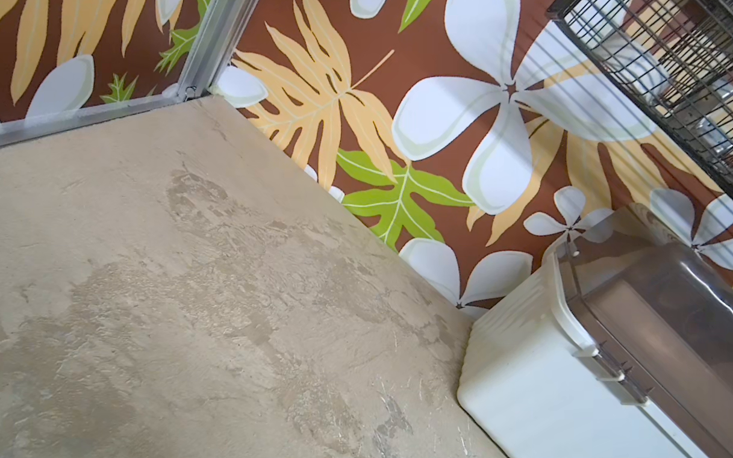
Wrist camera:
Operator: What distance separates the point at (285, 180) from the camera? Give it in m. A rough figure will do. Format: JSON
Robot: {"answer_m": 0.49}
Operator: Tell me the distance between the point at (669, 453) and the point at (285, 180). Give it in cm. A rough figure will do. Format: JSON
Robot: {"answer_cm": 43}
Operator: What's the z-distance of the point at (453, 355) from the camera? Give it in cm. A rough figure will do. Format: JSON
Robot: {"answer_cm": 48}
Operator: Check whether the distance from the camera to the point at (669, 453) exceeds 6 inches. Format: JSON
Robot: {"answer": true}
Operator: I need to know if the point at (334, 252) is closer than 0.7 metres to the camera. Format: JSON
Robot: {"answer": true}
